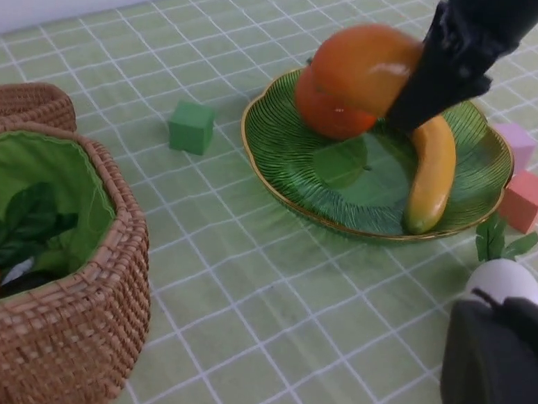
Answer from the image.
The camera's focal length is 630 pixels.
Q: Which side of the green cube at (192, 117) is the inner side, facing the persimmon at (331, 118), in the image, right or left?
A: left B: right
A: B
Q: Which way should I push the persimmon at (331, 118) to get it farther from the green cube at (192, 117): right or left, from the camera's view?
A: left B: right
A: B
